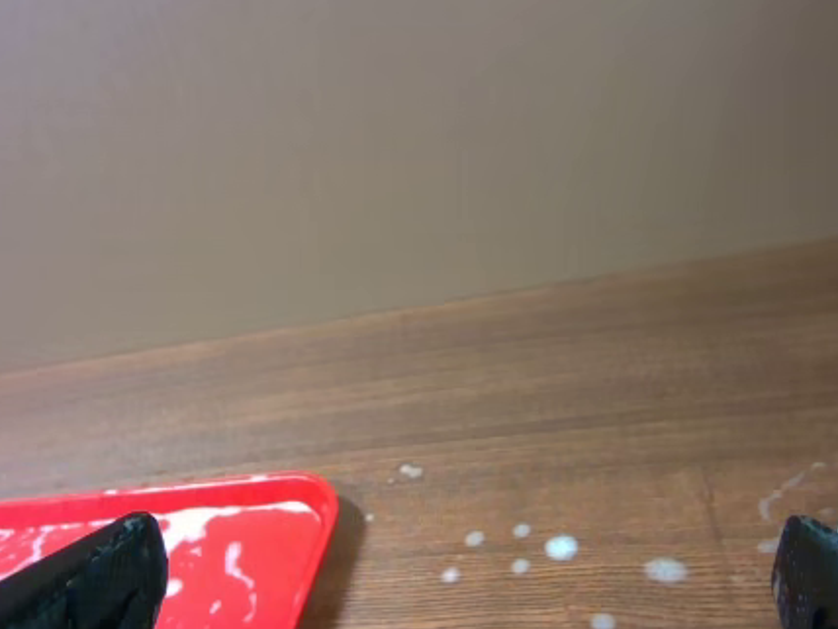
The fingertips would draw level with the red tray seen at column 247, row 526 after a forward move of 23.3 cm.
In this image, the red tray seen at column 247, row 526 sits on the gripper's left.
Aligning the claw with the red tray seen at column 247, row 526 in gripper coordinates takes 14.1 cm left and 21.7 cm down.
